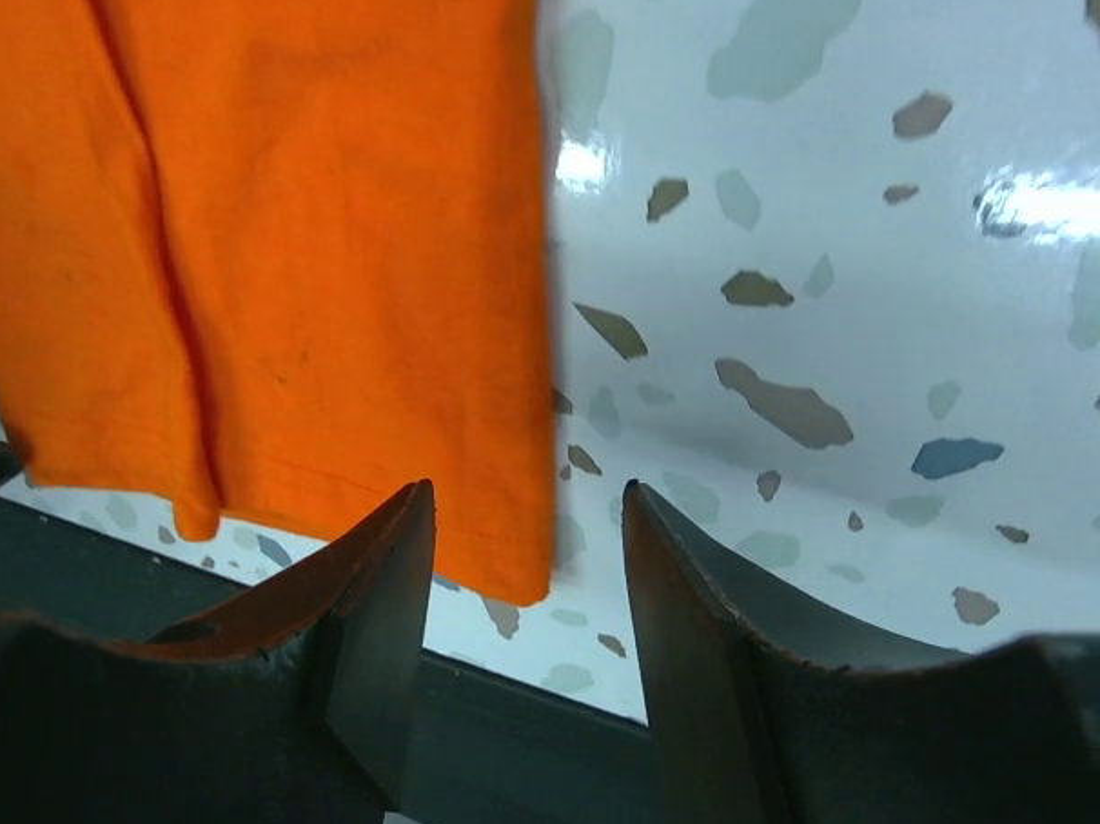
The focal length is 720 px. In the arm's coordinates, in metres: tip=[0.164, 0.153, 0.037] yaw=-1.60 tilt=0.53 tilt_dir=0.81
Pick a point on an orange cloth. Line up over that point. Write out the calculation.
Orange cloth: at (242, 187)
Spot straight below the gripper: (576, 426)
Error right in the picture ≈ -0.084 m
Error up in the picture ≈ 0.051 m
Picture right, in the arm's axes = (cos(yaw), sin(yaw)) = (cos(-1.60), sin(-1.60)) = (-0.029, -1.000)
Picture up, in the arm's axes = (-sin(yaw), cos(yaw)) = (1.000, -0.029)
Move = error right * picture right + error up * picture up = -0.084 * (-0.029, -1.000) + 0.051 * (1.000, -0.029) = (0.053, 0.083) m
Goal = tip + move = (0.164, 0.153) + (0.053, 0.083) = (0.217, 0.236) m
Length of the move = sqrt(0.053^2 + 0.083^2) = 0.098 m
Lined up to begin with (within 0.02 m)? 0.098 >= 0.02, so no
